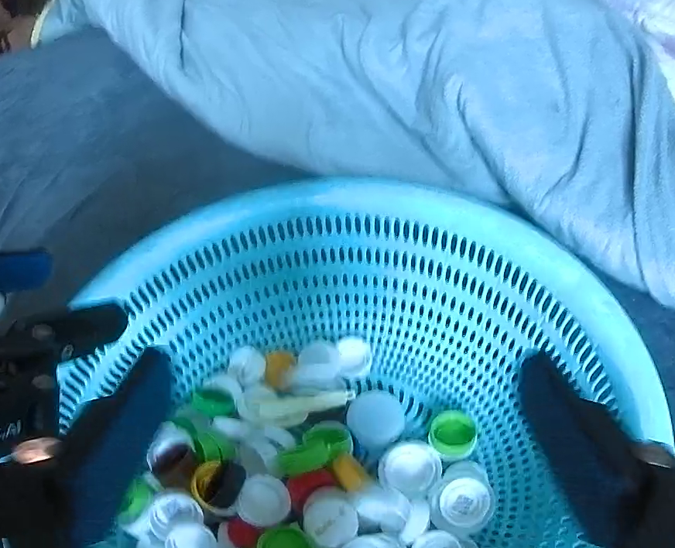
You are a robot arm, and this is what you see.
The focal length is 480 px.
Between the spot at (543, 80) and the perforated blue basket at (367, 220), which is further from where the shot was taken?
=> That would be the spot at (543, 80).
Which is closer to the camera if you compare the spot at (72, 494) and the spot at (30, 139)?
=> The spot at (72, 494) is nearer the lens.
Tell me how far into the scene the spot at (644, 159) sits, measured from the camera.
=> The spot at (644, 159) sits about 0.340 m away.
